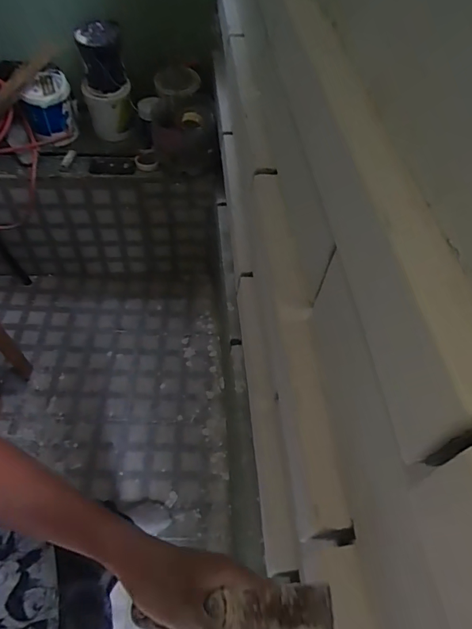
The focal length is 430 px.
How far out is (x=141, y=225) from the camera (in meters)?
1.72

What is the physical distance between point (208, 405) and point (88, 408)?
44.3 cm

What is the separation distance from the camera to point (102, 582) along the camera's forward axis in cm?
53.3

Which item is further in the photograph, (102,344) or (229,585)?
(102,344)

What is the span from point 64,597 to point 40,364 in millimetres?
1363

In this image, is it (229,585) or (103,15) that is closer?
(229,585)

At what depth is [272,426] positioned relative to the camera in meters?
0.78

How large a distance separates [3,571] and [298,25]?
0.99m

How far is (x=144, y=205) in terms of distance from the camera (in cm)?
164.3

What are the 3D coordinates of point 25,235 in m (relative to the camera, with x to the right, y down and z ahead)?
(-0.801, -0.301, 1.645)

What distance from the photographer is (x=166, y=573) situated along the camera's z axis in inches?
13.69

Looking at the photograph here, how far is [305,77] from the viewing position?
97.3 centimetres

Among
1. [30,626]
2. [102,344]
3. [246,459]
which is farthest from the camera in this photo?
[102,344]

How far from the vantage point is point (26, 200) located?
157.3cm

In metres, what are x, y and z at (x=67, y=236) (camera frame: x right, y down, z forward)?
(-0.673, -0.314, 1.726)

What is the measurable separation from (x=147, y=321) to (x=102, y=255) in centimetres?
33.6

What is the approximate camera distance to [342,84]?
1029 mm

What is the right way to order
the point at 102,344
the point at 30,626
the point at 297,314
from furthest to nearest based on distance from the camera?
the point at 102,344
the point at 297,314
the point at 30,626

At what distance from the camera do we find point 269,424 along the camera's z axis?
78.7 cm

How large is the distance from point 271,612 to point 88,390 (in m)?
1.43

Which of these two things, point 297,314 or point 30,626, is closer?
point 30,626

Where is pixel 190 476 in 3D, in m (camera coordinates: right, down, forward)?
(-0.159, 0.574, 1.524)

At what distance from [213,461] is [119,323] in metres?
0.70
